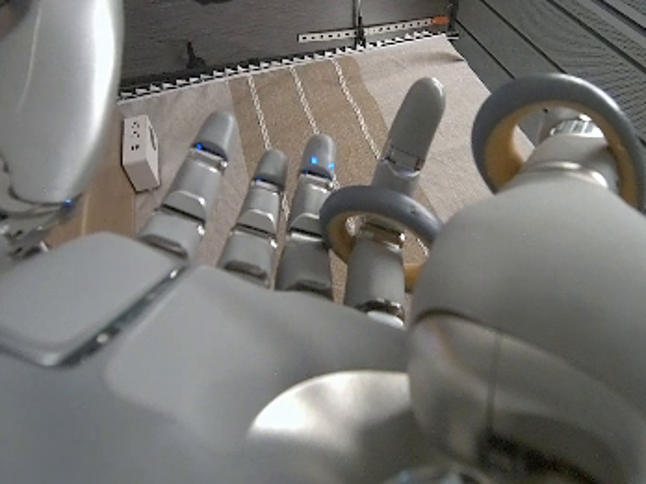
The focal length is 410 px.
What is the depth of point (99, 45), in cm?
14.3
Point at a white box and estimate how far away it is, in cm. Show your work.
Location: (138, 152)
Edge pixels: (141, 115), (141, 190)
Size in the image = 190 - 115 = 75 px
Physical size ≈ 15.7 cm
Distance from the camera = focal length × physical size / size in the image = 410 × 15.7 / 75 = 85.8 cm
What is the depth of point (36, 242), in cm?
13.2
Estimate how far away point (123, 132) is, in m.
0.83
